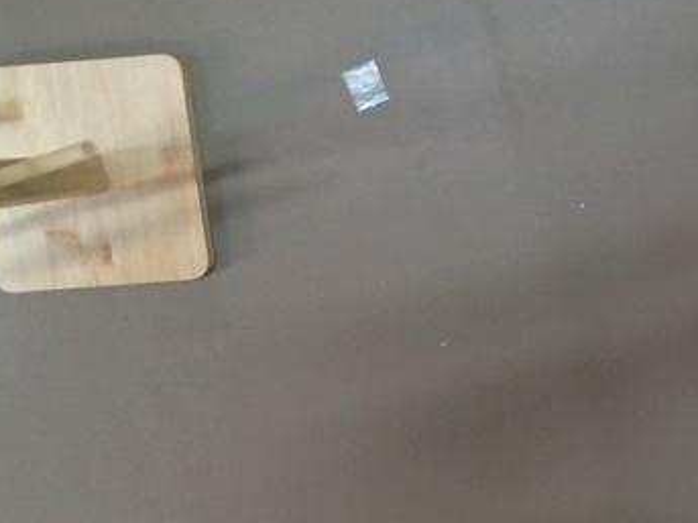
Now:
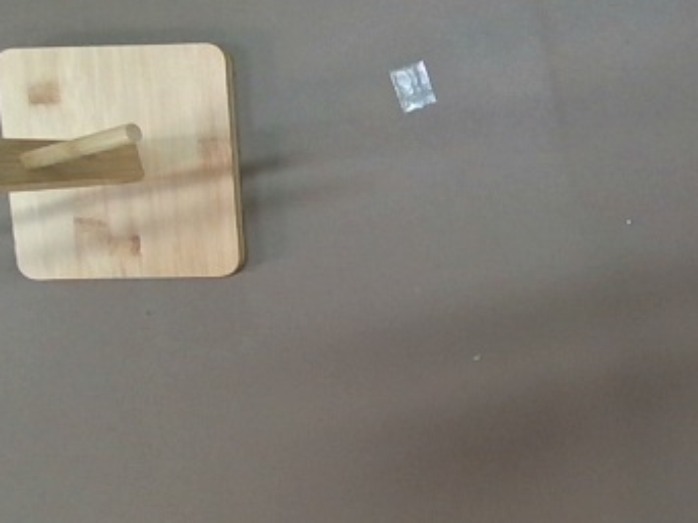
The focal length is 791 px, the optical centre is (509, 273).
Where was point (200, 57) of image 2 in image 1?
[157, 69]
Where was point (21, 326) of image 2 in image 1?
[2, 338]
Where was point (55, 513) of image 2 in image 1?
[48, 516]
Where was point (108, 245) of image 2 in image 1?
[81, 255]
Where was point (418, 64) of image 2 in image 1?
[369, 63]
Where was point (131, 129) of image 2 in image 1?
[86, 146]
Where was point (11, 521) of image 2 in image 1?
out of view
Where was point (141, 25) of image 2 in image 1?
[97, 39]
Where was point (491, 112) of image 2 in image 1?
[443, 107]
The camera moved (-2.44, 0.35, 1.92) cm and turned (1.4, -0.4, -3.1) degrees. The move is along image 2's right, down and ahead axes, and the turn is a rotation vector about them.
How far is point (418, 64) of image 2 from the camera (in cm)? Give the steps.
Same point in image 1: (369, 63)
Lens distortion: small
Without the rotation = (369, 63) rotated by (-1.4, 0.4, 3.1) degrees = (386, 77)
Shift in x = 386 - 418 = -32 px
Pixels from centre = 386 - 509 = -123 px
Depth = (focal length * move right - pixels from centre * move ahead) / shift = (791 * (-2.44) - (-123) * 1.92) / (-32) = (-1930.04 - (-236.16)) / (-32) = -1693.88 / (-32) = 52.9 cm
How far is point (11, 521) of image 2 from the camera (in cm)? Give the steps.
Same point in image 1: out of view, so can't triangulate
Depth by eye: about 59.2 cm
